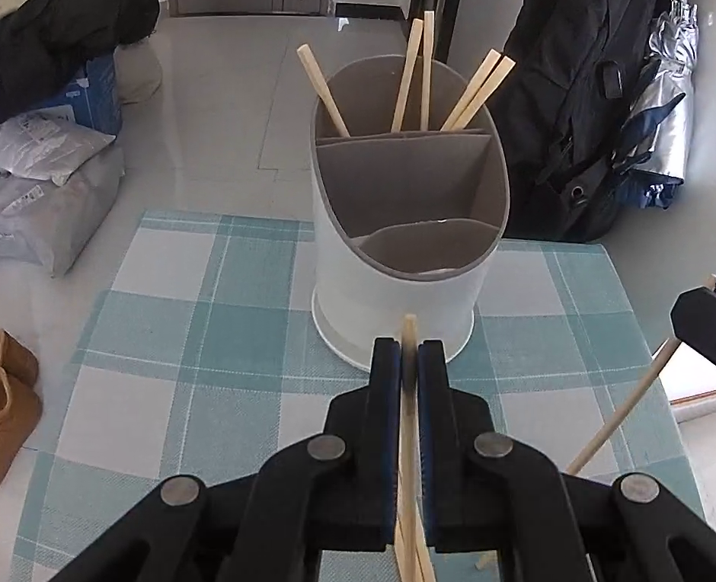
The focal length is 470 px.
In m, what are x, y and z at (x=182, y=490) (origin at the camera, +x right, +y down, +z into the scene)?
(-0.031, 0.035, 0.073)

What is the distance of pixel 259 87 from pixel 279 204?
664 mm

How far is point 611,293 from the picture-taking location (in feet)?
1.246

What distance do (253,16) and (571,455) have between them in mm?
2444

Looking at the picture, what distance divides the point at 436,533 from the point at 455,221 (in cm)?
20.7

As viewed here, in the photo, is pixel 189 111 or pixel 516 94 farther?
pixel 189 111

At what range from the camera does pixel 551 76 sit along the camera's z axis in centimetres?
40.9

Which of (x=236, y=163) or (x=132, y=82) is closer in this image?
(x=236, y=163)

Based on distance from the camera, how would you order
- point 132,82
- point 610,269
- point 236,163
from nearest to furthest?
point 610,269
point 236,163
point 132,82

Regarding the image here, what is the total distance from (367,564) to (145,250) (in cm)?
29.6

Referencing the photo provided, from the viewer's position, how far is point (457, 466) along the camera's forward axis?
0.253 feet

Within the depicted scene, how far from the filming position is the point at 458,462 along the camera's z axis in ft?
0.256

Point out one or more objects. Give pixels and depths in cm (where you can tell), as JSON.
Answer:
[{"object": "chopstick", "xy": [619, 422]}, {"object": "checked cloth", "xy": [162, 353], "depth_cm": 31.0}]

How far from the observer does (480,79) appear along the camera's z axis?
25.2cm

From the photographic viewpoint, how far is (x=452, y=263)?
25.5 cm

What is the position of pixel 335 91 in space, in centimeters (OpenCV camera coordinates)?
(-1.4, -11.3, 25.1)

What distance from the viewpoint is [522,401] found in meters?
0.308

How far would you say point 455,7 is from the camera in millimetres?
814
